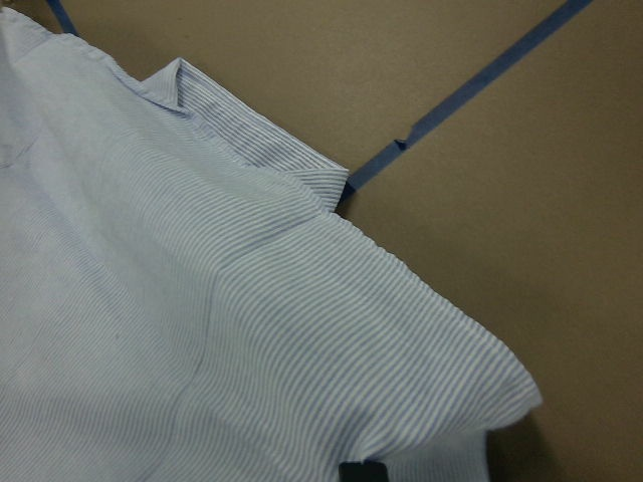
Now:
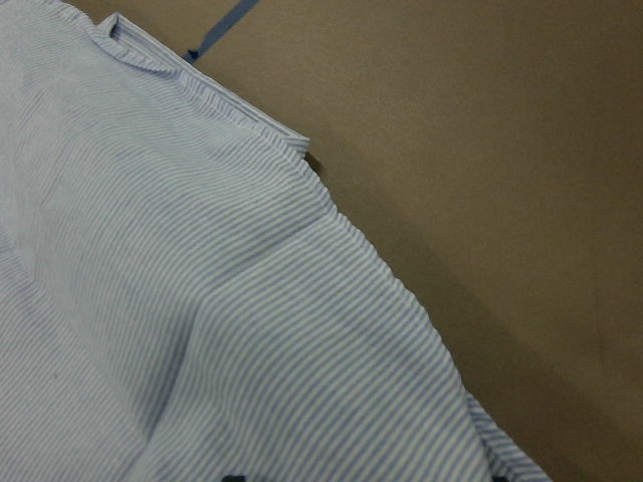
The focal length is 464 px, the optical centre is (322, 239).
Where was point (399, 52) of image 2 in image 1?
[630, 172]
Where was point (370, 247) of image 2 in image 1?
moved
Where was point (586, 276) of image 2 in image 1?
out of view
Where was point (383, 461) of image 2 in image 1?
out of view
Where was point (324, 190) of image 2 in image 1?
moved
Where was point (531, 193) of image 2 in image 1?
out of view
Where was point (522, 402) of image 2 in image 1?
out of view
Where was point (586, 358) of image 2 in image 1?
out of view
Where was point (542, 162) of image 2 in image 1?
out of view
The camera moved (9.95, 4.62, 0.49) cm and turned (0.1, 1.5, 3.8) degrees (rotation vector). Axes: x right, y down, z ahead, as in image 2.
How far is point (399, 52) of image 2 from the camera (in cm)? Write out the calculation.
Same point in image 1: (630, 172)
Lens distortion: small
Without the rotation = (630, 172) rotated by (-0.1, -1.5, -3.8) degrees = (608, 154)
Parallax in x = 608 − 399 = 209 px
Pixels from centre = 608 − 322 = 286 px
Depth = (focal length × move right − pixels from centre × move ahead) / parallax = (464 × 9.95 − 286 × 0.49) / 209 = (4616.8 − 140.14) / 209 = 4476.66 / 209 = 21.4 cm
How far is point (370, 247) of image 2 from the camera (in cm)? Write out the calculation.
Same point in image 1: it moved, so can't triangulate
Depth ≈ 17.2 cm
